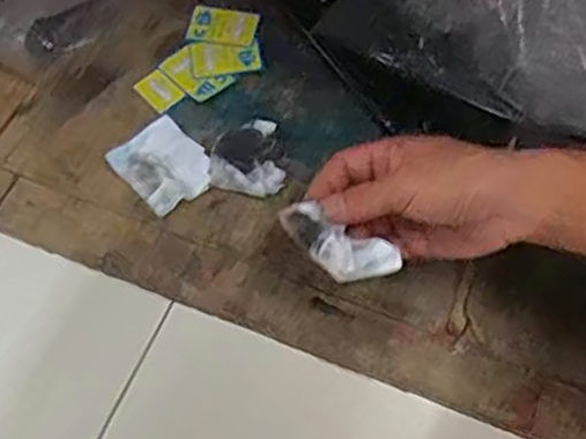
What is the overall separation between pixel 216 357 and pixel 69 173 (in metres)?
0.196

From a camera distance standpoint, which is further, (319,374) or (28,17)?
(28,17)

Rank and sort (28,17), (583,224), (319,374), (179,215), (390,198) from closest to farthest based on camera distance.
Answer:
(583,224), (390,198), (319,374), (179,215), (28,17)

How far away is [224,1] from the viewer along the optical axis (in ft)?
2.269

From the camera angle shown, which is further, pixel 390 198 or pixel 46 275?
pixel 46 275

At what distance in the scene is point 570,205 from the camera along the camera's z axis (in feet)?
1.328

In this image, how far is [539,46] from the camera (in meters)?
0.576

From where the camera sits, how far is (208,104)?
0.643 m

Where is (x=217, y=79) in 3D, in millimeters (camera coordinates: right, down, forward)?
(-64, -119, 655)

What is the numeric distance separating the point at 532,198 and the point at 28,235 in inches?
14.96

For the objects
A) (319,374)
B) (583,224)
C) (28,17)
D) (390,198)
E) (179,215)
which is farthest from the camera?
(28,17)

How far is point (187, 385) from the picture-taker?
0.532 metres

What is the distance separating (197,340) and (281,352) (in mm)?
61

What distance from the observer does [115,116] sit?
25.09 inches

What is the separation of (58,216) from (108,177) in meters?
0.049

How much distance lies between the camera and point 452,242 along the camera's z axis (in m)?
0.471

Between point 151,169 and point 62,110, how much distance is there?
4.21 inches

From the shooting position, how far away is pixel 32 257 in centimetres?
58.5

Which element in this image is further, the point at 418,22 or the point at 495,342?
the point at 418,22

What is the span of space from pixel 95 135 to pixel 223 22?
155mm

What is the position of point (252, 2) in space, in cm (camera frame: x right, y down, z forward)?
(-3.6, -19.2, 68.6)

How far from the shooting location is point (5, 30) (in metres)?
0.655

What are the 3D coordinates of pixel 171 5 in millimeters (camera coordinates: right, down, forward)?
(-108, -191, 691)
